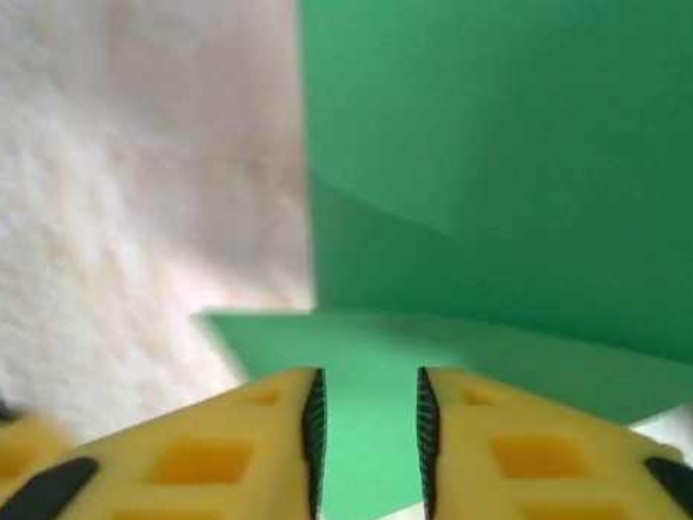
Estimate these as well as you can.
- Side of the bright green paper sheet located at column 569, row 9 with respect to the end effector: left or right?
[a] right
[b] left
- [a] right
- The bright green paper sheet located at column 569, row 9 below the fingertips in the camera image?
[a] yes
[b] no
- [b] no
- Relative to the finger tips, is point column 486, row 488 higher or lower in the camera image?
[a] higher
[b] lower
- [b] lower
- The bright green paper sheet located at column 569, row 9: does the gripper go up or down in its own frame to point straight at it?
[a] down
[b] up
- [b] up
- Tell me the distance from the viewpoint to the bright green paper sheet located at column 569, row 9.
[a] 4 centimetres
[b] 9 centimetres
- [b] 9 centimetres
